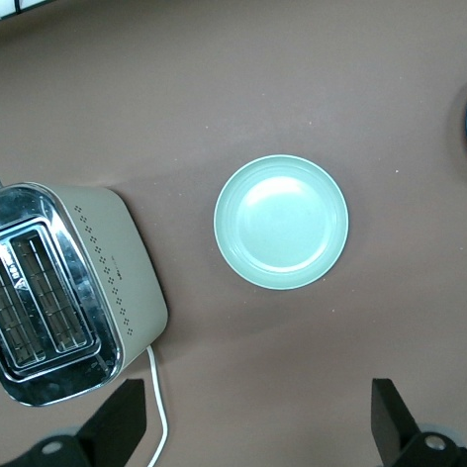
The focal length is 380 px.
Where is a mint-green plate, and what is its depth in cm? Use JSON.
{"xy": [282, 218], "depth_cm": 58.3}
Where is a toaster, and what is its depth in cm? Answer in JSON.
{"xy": [64, 301], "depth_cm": 44.2}
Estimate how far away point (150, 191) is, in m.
0.590
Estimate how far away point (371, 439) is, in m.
0.623
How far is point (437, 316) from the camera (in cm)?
59.8
